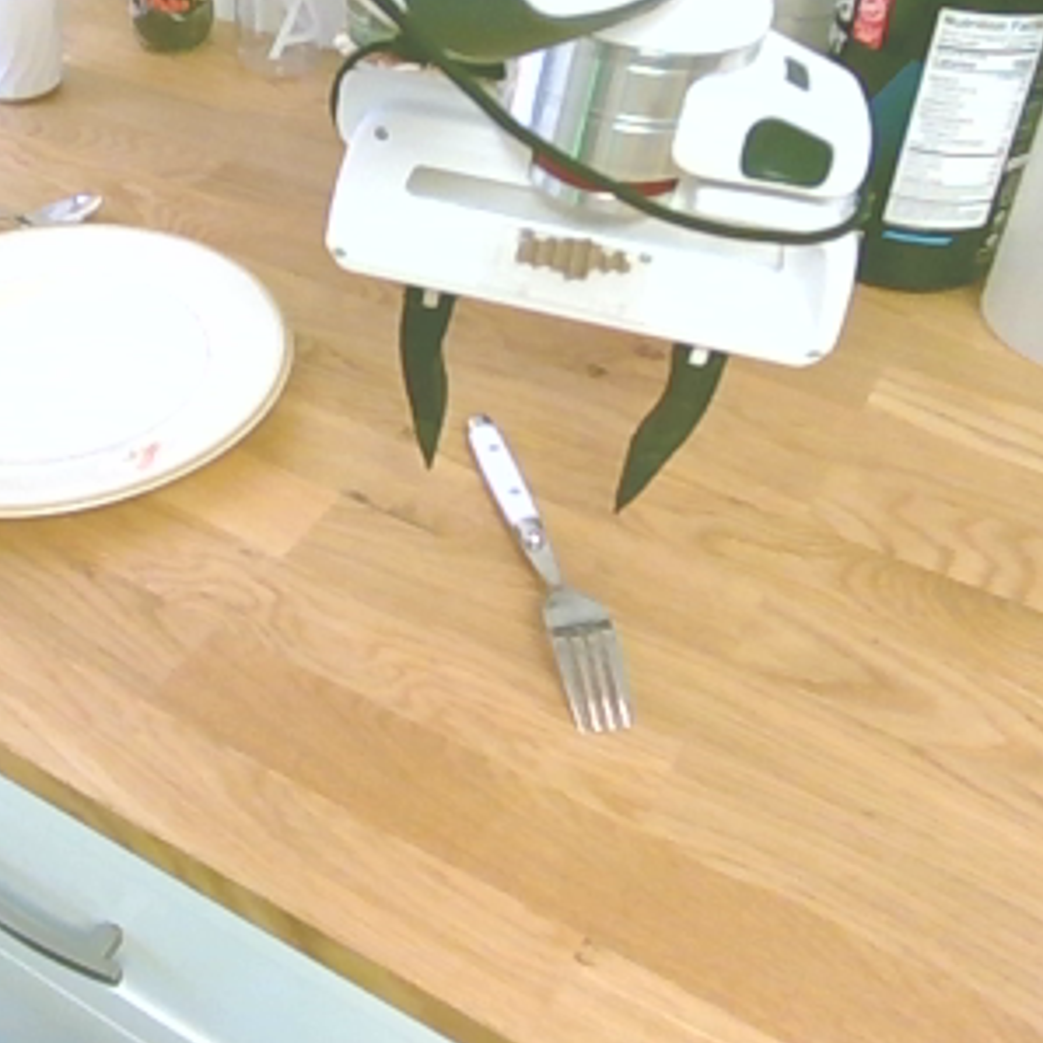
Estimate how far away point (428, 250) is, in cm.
53.1
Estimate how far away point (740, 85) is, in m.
0.449
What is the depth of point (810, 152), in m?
0.455
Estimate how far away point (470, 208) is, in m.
0.516
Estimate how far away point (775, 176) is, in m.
0.463
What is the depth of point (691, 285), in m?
0.511
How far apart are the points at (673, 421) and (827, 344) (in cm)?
7.1
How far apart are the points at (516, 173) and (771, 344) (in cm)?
11.6
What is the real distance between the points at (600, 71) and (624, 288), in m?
0.099
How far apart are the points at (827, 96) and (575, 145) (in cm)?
8.8
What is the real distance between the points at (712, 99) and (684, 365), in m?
0.126
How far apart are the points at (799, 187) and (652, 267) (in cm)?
6.5
